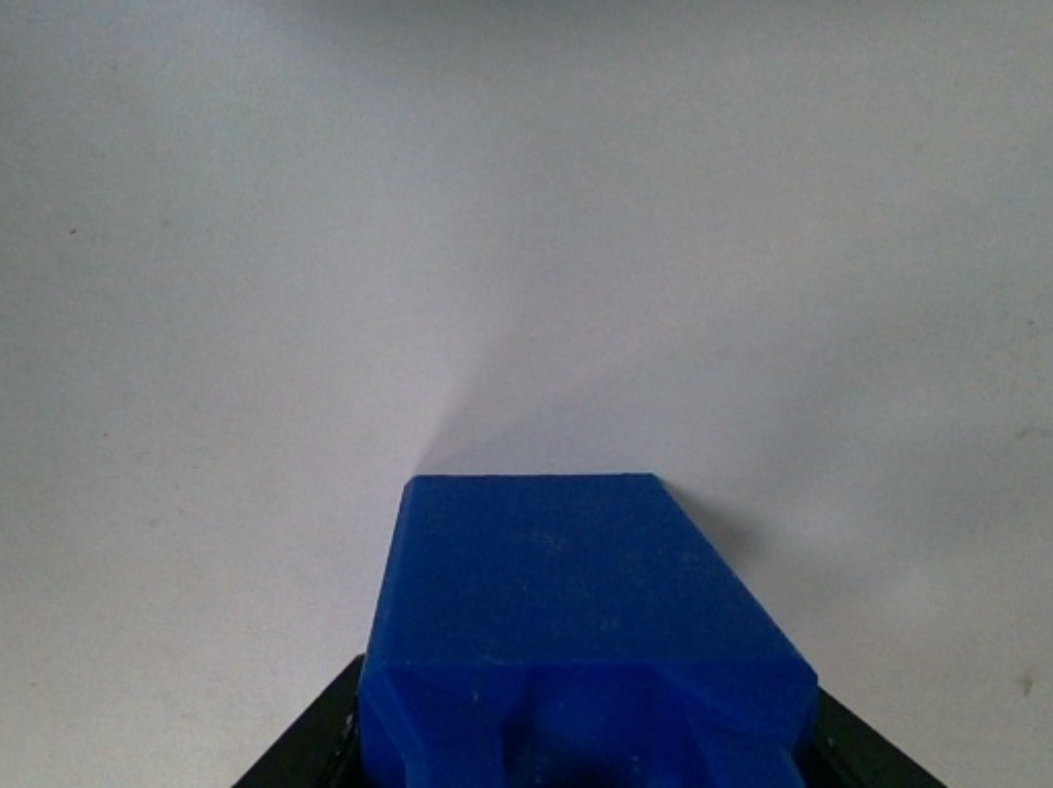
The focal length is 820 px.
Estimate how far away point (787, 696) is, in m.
0.077
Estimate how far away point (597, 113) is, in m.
0.120
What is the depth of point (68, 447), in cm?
13.3
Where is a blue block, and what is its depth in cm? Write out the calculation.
Position in the image: (586, 705)
Edge pixels: (361, 725), (810, 725)
Size in the image = 810 - 361 = 449 px
Real size ≈ 4.2 cm
Distance = focal length · real size / size in the image = 820 · 4.2 / 449 = 7.7 cm
